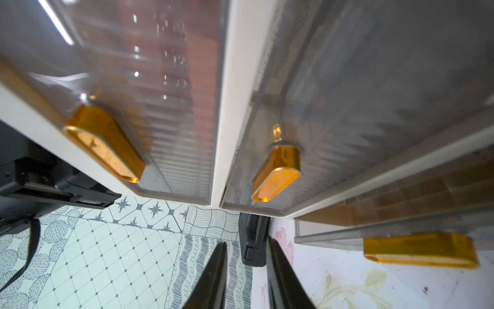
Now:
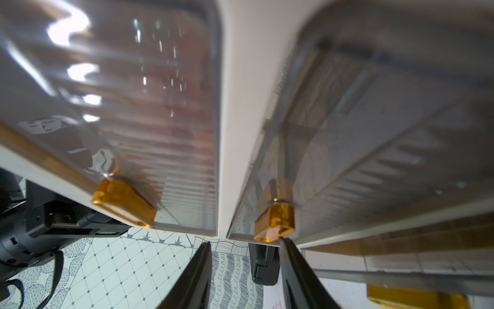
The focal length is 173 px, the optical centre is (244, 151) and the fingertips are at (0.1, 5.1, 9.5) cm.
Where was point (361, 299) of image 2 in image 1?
[352, 267]
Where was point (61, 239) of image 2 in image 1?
[37, 204]
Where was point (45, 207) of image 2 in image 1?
[16, 164]
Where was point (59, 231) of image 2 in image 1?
[33, 193]
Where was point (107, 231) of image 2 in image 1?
[90, 200]
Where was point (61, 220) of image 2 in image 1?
[36, 180]
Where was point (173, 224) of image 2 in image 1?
[164, 192]
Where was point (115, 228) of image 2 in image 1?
[99, 197]
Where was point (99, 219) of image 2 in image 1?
[82, 182]
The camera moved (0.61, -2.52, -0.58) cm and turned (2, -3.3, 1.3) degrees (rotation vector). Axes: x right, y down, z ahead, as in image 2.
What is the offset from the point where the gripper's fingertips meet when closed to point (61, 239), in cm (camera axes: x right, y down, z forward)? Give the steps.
In image 1: (37, 204)
Lens distortion: small, but non-square pixels can throw off triangulation
Depth by eye ≈ 16.2 cm
Right of the camera ≈ -17.1 cm
Down from the camera ≈ 7.7 cm
Offset = (right, down, depth) - fingertips = (-17.1, 7.7, 16.2) - (0.1, 5.1, 9.5) = (-17.2, 2.6, 6.7) cm
Between the fingers? no
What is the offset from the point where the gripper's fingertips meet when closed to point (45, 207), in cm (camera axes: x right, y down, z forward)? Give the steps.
In image 1: (16, 164)
Lens distortion: small, but non-square pixels can throw off triangulation
Depth by eye ≈ 13.8 cm
Right of the camera ≈ -15.9 cm
Down from the camera ≈ 4.2 cm
Offset = (right, down, depth) - fingertips = (-15.9, 4.2, 13.8) - (0.1, 5.1, 9.5) = (-16.0, -0.9, 4.3) cm
Between the fingers? no
